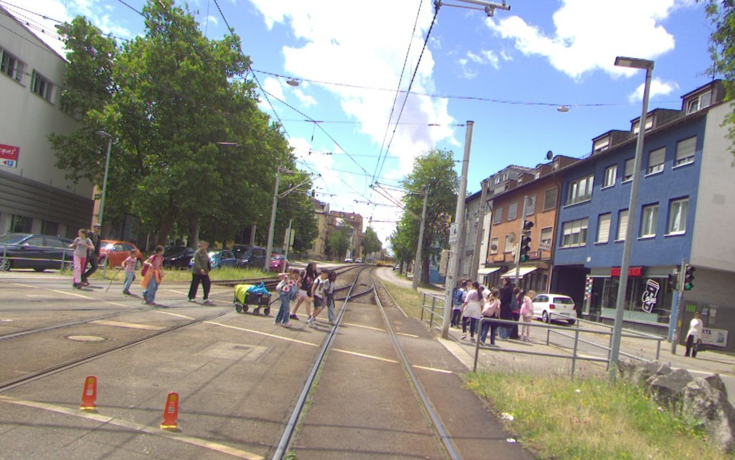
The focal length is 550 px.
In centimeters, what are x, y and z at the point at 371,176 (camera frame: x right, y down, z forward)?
(29, -292, 3192)

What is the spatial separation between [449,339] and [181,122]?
31.9 metres

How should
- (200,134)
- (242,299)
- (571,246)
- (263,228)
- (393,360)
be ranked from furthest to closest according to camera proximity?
(263,228)
(200,134)
(571,246)
(242,299)
(393,360)

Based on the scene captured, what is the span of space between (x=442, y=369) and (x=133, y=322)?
19.6 feet

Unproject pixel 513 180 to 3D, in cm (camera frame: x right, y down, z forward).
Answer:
(1360, -438, 5007)

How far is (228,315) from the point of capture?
14.0 meters

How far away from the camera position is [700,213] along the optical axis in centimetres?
2287

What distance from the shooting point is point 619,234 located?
29.0 m

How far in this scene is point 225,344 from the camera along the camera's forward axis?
31.3ft

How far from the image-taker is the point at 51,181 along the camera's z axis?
40.5m

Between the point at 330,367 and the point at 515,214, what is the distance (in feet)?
133

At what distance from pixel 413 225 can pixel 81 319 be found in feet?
182

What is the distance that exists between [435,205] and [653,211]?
33.6 meters

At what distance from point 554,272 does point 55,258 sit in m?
28.9

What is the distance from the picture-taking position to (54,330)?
30.4ft

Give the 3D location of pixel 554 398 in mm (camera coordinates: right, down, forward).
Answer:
(2456, 2127, 6819)

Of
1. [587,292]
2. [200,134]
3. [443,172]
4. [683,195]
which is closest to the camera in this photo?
[683,195]

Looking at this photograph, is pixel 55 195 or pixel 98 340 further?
pixel 55 195

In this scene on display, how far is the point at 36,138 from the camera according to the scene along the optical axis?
38.3 m

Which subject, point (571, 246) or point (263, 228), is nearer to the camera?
point (571, 246)

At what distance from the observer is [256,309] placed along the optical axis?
15883 mm

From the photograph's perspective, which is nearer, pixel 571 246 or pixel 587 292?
pixel 587 292

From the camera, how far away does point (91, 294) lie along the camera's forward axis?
604 inches
